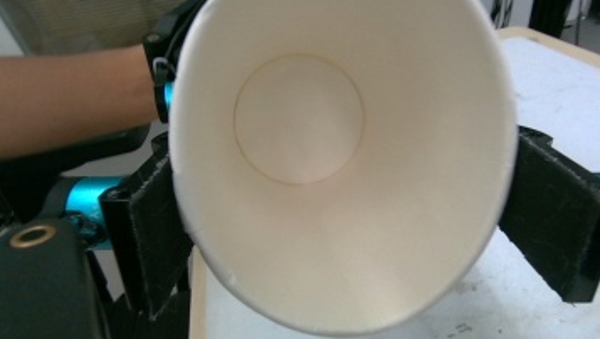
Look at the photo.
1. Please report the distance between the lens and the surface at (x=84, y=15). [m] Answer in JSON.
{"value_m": 1.652}
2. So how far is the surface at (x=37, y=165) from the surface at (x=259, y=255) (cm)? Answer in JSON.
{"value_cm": 40.2}
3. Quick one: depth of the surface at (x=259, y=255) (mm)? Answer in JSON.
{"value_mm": 96}
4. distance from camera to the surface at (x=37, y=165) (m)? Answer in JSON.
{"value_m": 0.396}
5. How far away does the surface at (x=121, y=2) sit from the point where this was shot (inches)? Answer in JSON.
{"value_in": 65.7}
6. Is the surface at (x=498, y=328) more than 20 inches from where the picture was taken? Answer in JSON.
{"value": false}
